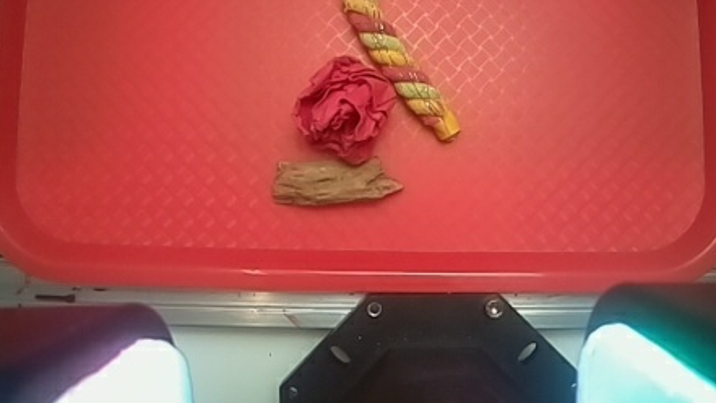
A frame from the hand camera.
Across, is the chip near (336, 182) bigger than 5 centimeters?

Nope.

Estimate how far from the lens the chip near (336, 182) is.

26.8 centimeters.

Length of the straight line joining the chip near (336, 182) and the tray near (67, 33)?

17.3 centimeters.

